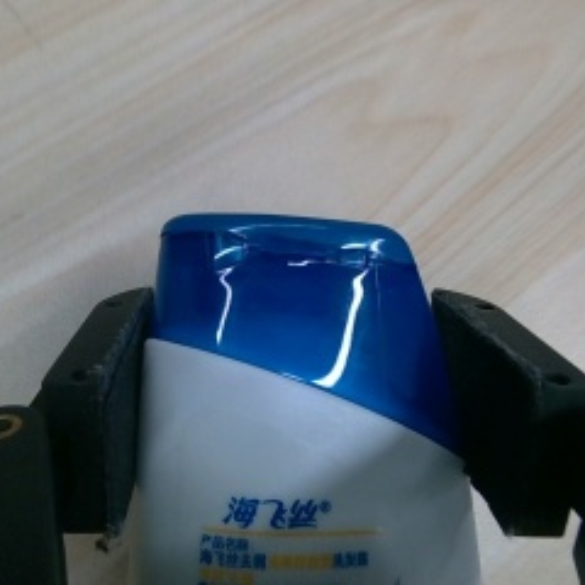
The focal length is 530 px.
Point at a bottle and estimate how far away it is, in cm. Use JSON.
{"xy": [301, 488], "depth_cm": 7.5}
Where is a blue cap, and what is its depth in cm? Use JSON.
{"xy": [291, 293], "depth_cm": 8.4}
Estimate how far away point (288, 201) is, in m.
0.138
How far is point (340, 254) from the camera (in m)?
0.087
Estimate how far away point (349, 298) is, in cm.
8.4
